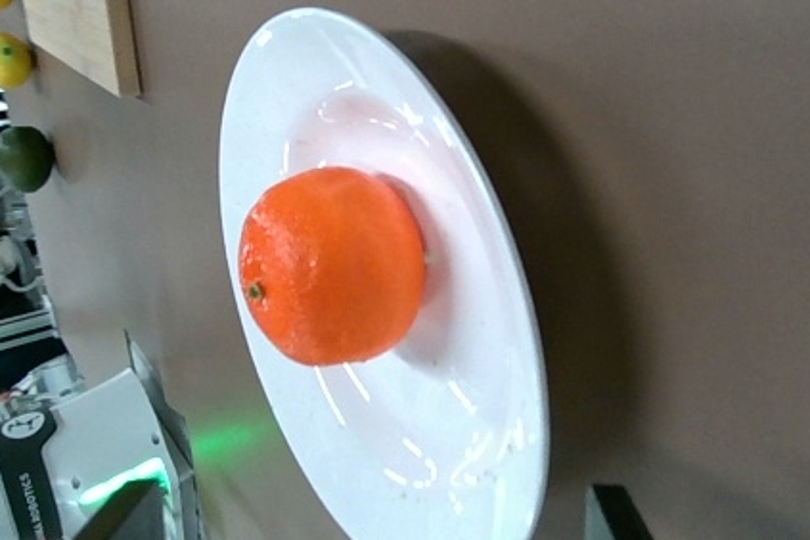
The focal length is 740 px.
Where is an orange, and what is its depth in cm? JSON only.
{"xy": [330, 247], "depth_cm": 23.7}
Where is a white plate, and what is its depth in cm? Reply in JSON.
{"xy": [418, 441], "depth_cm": 28.8}
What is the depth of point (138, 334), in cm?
72.4
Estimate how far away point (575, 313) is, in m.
0.220
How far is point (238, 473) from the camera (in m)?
0.548
